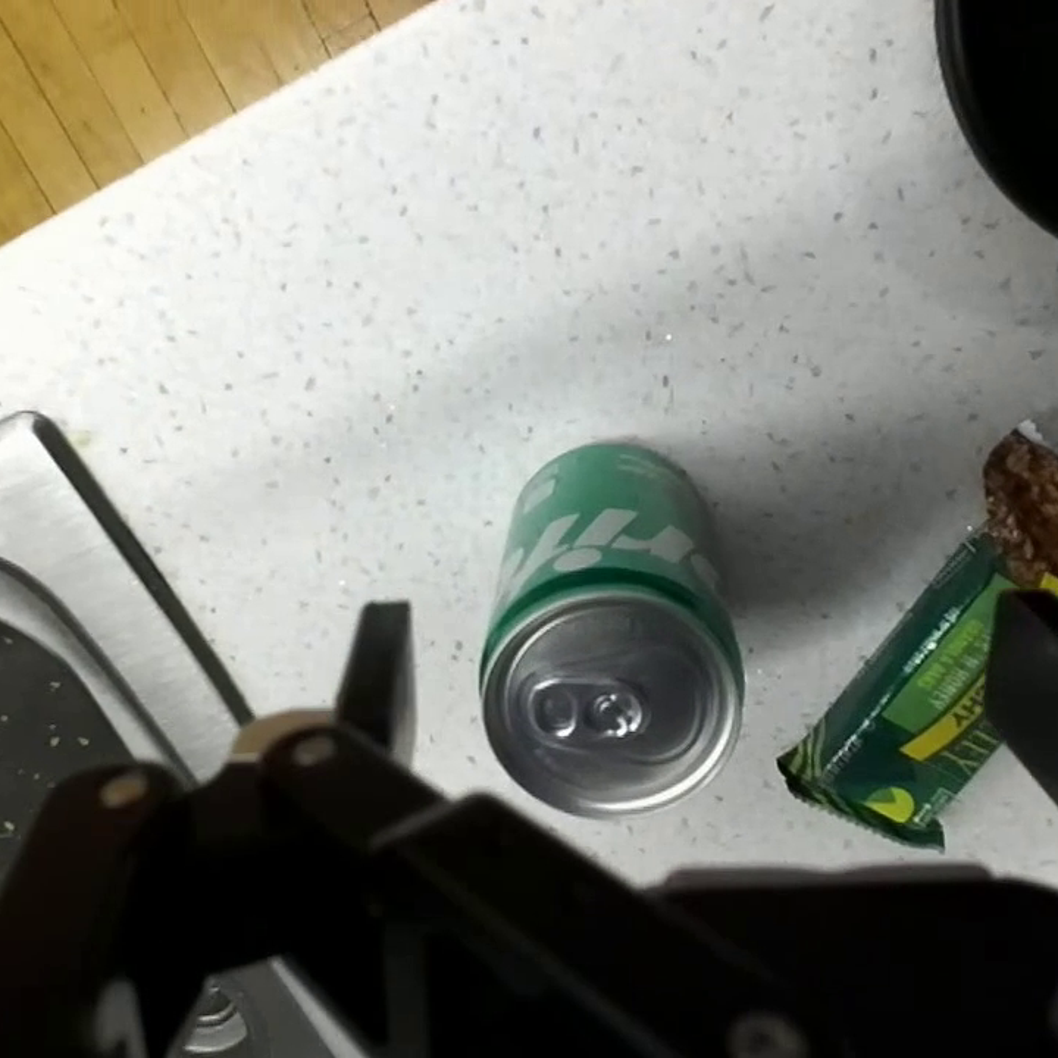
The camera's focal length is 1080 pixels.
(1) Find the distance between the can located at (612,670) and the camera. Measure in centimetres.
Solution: It's roughly 22.5 centimetres from the lens.
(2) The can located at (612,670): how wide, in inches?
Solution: Maybe 2.0 inches.
